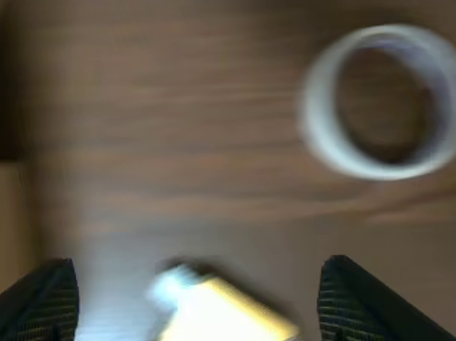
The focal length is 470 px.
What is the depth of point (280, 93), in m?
0.29
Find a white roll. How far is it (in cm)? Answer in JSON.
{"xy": [428, 56], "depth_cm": 28.4}
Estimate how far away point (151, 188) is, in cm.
28.6
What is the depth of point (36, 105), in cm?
28.9
